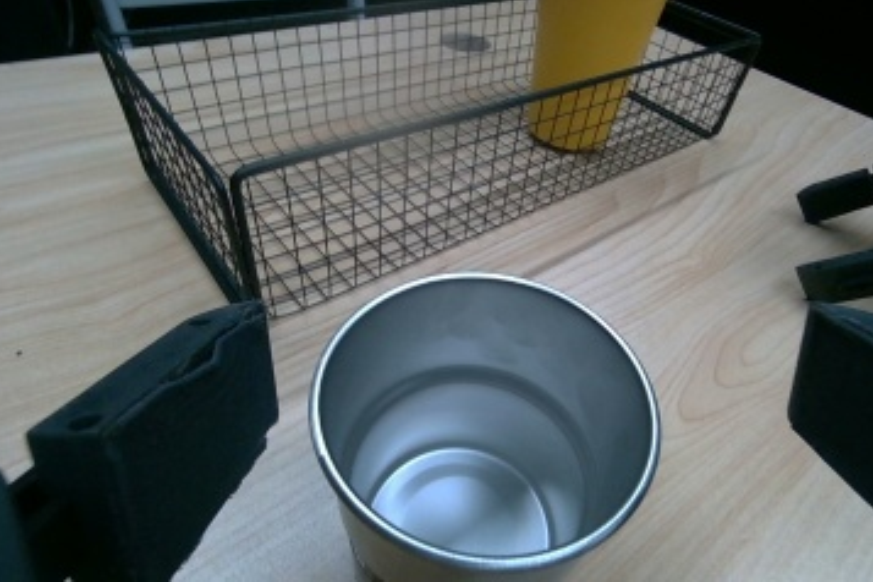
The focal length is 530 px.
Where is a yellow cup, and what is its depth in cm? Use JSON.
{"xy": [595, 28], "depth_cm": 30.5}
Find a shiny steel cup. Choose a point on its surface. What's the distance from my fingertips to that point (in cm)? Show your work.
Where the fingertips would meet: pixel (524, 324), depth: about 11.4 cm
Shiny steel cup: pixel (485, 416), depth: about 18.5 cm
Forward = object depth - fingertip depth = 18.5 - 11.4 = 7.1 cm
Right of the fingertips: about -0.8 cm
Down from the fingertips: about 3.7 cm
Straight-line distance = sqrt(forward^2 + right^2 + down^2) = sqrt(7.1^2 + (-0.8)^2 + 3.7^2) = 8.0 cm
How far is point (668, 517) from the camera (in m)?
0.192
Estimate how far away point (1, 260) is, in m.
0.239
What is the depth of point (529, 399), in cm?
17.4
